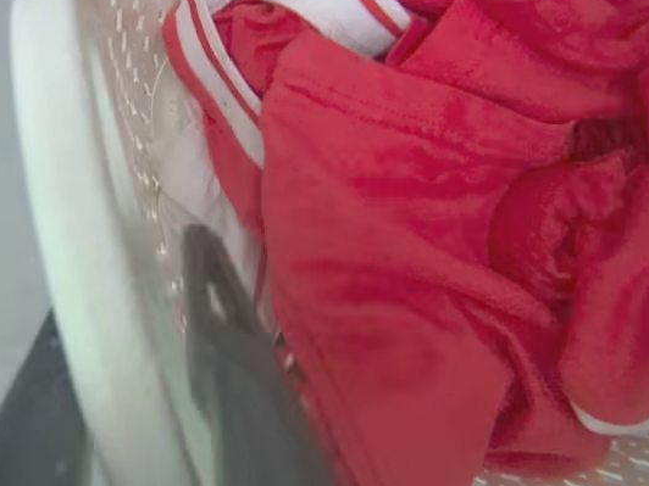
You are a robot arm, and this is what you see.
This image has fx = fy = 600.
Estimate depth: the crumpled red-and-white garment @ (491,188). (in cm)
19.9

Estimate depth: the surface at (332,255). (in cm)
17.7

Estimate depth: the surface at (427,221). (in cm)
19.3

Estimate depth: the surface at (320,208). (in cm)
17.6

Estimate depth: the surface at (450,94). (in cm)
18.6

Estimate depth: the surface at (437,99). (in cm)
18.5

